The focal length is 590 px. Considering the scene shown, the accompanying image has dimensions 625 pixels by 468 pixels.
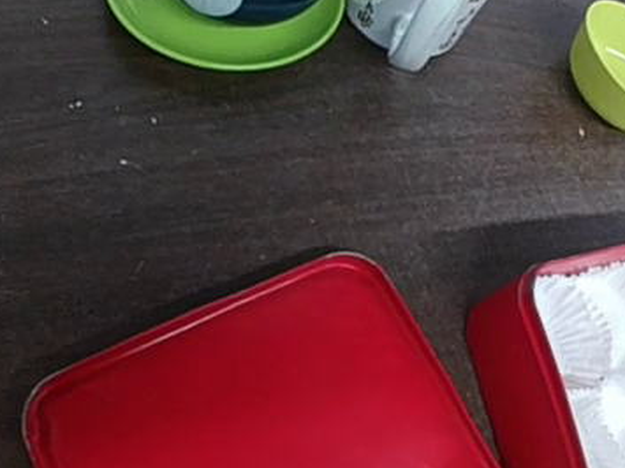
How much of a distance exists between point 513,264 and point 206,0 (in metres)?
0.23

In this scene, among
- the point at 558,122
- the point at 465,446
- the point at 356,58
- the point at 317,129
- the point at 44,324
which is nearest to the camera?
the point at 44,324

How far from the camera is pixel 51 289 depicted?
256 millimetres

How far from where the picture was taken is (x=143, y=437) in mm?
240

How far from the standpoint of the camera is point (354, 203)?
1.041ft

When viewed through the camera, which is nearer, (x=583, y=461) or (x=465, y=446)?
(x=583, y=461)

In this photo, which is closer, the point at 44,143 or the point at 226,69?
the point at 44,143

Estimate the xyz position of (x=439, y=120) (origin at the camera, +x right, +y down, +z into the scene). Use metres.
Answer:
(0.078, -0.071, 0.358)

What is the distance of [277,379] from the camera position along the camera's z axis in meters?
0.27

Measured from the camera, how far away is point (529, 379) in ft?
0.83

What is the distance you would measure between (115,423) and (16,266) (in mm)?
86

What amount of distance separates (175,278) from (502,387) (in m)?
0.17

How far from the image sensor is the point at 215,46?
1.053 feet

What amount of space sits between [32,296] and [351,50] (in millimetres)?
238

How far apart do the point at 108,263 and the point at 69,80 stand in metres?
0.11

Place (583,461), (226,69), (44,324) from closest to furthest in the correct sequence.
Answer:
(583,461) → (44,324) → (226,69)

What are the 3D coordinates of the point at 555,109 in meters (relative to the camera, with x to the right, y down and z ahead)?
(0.173, -0.090, 0.394)

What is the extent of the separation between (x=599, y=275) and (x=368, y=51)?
7.84 inches

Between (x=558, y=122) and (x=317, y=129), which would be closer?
(x=317, y=129)

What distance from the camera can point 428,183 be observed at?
0.34 m

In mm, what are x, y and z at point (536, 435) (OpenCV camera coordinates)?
(103, 95, 252)

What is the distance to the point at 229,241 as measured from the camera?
0.948 ft

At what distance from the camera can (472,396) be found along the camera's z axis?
0.29 m
